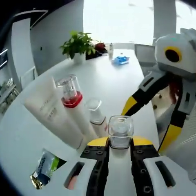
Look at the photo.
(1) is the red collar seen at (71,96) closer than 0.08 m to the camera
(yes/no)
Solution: No
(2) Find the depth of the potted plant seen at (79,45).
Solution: About 723 mm
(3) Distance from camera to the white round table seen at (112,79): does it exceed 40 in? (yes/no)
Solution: No
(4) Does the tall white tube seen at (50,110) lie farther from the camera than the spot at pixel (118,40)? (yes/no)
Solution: No
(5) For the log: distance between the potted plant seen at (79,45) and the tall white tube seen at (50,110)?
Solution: About 818 mm
